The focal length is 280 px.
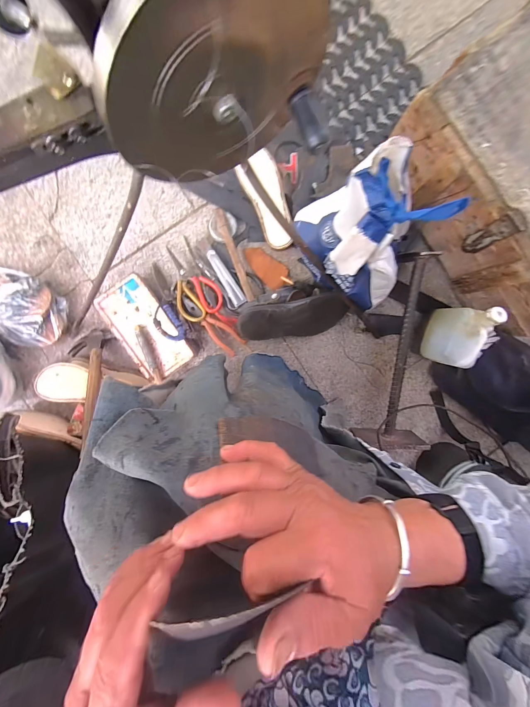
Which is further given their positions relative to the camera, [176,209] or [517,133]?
[176,209]

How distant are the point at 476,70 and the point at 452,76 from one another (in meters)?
0.036

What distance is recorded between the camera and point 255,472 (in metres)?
0.177

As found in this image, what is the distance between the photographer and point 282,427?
0.262 metres

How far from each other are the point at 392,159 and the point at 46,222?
711 mm

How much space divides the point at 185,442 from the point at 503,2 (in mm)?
1044

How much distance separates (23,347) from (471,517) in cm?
84.9

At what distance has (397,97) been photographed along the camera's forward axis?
614 mm

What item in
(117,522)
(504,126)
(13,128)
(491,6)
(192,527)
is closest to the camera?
(192,527)

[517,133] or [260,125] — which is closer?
[260,125]

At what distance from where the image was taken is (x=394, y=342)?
2.136ft

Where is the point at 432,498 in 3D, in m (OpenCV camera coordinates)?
(0.135, 0.117, 0.224)

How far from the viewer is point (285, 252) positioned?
64.2cm

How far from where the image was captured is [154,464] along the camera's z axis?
0.216m

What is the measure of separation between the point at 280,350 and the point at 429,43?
744mm

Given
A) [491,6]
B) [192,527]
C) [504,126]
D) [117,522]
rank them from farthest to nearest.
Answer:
[491,6] > [504,126] > [117,522] > [192,527]

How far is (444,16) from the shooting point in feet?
1.974

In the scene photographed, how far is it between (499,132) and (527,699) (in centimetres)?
61.1

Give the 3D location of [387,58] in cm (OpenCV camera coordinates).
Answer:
(27.0, -64.8, 60.9)

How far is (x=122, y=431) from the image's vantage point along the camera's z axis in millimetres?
240

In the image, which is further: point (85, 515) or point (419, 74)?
point (419, 74)

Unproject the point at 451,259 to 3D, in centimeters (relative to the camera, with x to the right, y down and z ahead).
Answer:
(39.9, -20.1, 59.2)

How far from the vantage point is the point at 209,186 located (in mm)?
617
